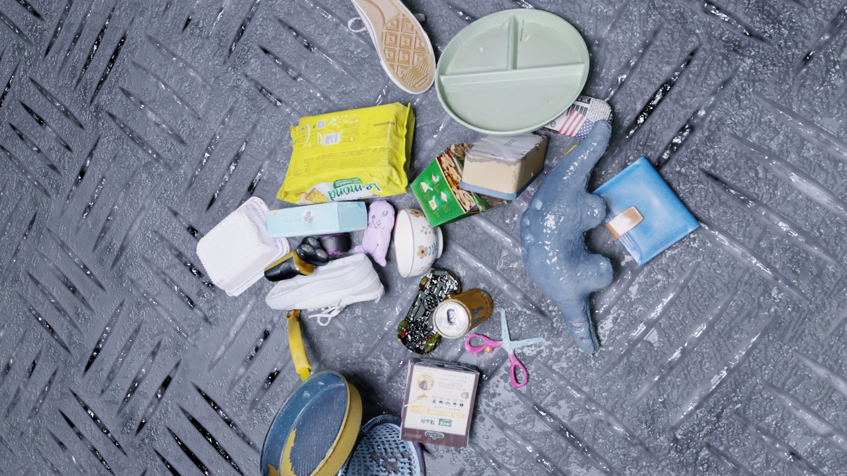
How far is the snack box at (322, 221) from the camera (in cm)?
105.1
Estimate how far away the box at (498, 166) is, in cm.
88.7
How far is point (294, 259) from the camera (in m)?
1.04
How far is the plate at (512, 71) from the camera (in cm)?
91.8
